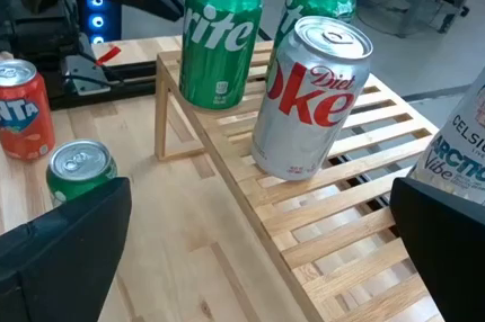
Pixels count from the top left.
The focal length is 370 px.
From this view, does the Diet Coke can @ <317, 80> appear narrower than 10 cm?
Options: Yes | No
Yes
With the green can @ <223, 1> as the reference, is the red can @ <14, 82> to its left or right in the image?
Options: left | right
left
Moving the green can @ <223, 1> toward the Diet Coke can @ <317, 80>: up or down, as seen in the picture?
Options: down | up
down
To get to the red can @ <14, 82>, must the Diet Coke can @ <317, 80> move right or left in the picture?
Options: right | left
left
